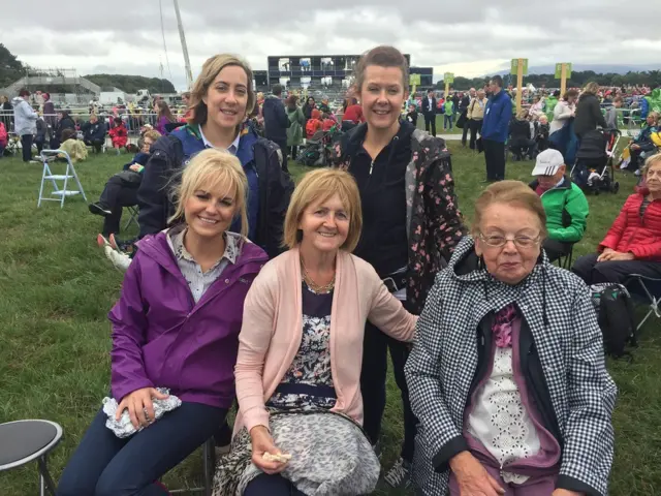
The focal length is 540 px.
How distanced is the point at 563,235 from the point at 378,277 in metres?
3.03

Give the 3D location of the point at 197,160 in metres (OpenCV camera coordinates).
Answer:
(-0.57, -0.37, 2.33)

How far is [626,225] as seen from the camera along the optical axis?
472 cm

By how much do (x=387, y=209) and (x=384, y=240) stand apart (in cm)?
15

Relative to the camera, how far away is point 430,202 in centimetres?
252

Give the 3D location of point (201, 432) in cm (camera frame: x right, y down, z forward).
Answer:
(-52, 75, 219)

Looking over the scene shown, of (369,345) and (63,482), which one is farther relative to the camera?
(369,345)

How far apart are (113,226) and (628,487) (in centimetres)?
674

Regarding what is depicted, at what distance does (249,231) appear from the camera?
2738 mm

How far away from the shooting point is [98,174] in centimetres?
1292

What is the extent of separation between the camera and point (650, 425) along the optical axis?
11.1 ft

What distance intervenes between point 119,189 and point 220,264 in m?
5.49

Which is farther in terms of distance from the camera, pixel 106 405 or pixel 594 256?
pixel 594 256

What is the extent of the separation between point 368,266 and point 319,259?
0.22 metres

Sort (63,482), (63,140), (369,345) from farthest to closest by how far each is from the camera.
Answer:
(63,140) > (369,345) > (63,482)

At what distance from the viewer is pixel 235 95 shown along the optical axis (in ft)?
8.63

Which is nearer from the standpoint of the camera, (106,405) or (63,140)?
(106,405)

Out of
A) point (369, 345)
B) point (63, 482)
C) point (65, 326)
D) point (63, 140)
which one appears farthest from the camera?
point (63, 140)

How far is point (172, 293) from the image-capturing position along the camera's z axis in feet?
7.49

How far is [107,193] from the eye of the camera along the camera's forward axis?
23.6ft

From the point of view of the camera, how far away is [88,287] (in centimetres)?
541

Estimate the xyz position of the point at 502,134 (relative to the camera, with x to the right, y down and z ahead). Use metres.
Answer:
(3.34, -2.19, 10.51)

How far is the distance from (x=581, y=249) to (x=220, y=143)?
18.0ft
